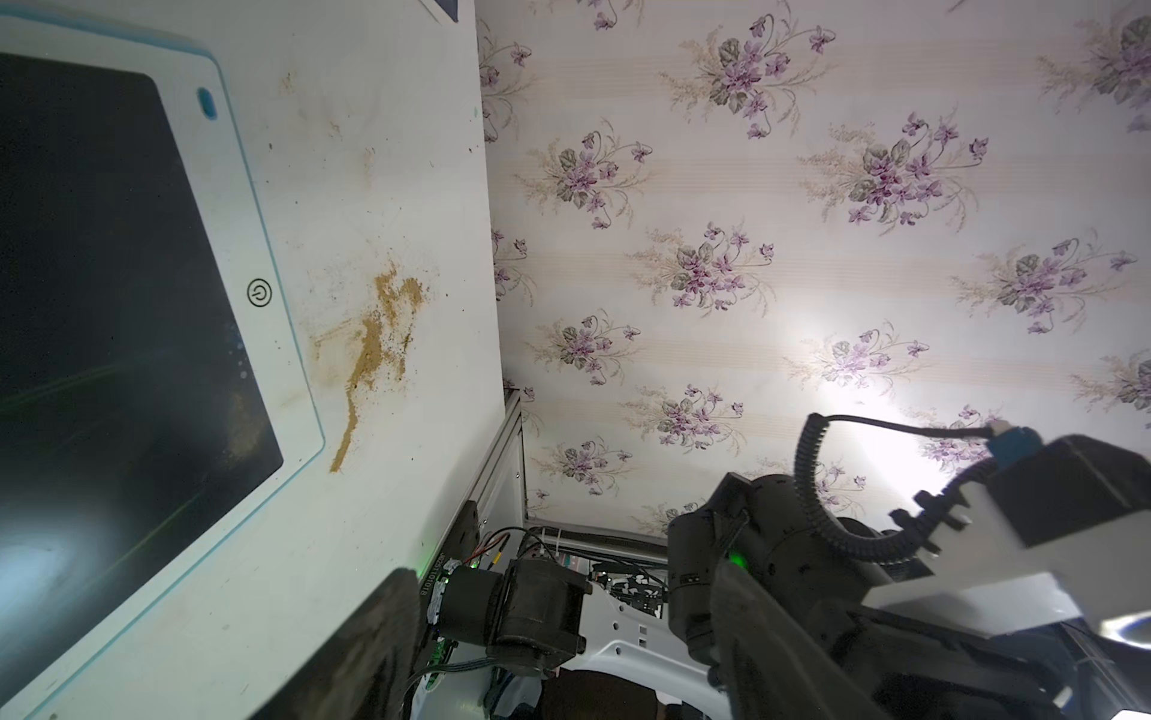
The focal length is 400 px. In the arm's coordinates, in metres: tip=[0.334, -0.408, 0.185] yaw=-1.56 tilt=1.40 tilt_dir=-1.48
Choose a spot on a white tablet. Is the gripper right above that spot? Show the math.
White tablet: pixel (162, 423)
Spot straight below the gripper: (4, 494)
Error right in the image ≈ 0.043 m
Error up in the image ≈ -0.002 m
Image right, in the arm's axes = (cos(yaw), sin(yaw)) = (cos(-1.56), sin(-1.56)) = (0.011, -1.000)
Image up, in the arm's axes = (-sin(yaw), cos(yaw)) = (1.000, 0.011)
Move = error right · image right + error up · image up = 0.043 · (0.011, -1.000) + (-0.002) · (1.000, 0.011) = (-0.002, -0.043) m
New position = tip + move = (0.334, -0.408) + (-0.002, -0.043) = (0.332, -0.451) m
Distance to move = √((-0.002)² + (-0.043)²) = 0.043 m
Lined up (within 0.02 m)? 0.043 ≥ 0.02, so no
